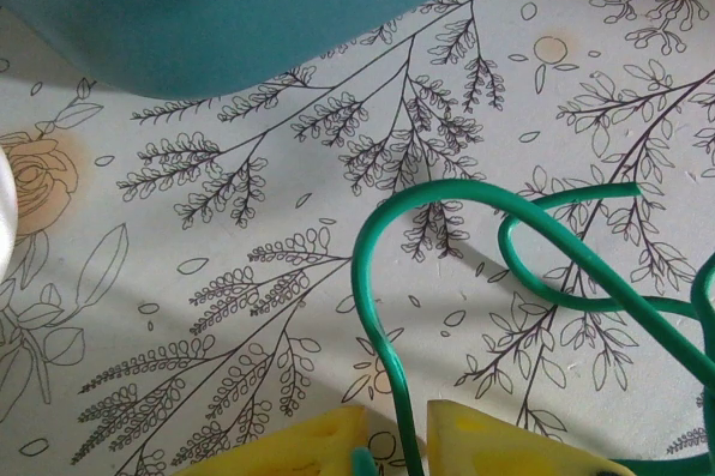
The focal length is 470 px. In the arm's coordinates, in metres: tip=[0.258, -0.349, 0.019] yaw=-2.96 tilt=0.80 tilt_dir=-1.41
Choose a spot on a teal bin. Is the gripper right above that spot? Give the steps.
Teal bin: pixel (158, 32)
Where the gripper would land: (396, 427)
Error right in the image ~ -0.044 m
Error up in the image ~ 0.069 m
Image right, in the arm's axes = (cos(yaw), sin(yaw)) = (cos(-2.96), sin(-2.96)) = (-0.984, -0.181)
Image up, in the arm's axes = (-sin(yaw), cos(yaw)) = (0.181, -0.984)
Move = error right * image right + error up * image up = -0.044 * (-0.984, -0.181) + 0.069 * (0.181, -0.984) = (0.056, -0.060) m
New position = tip + move = (0.258, -0.349) + (0.056, -0.060) = (0.314, -0.409) m
Length of the move = sqrt(0.056**2 + (-0.060)**2) = 0.082 m
Lined up (within 0.02 m)? 0.082 >= 0.02, so no
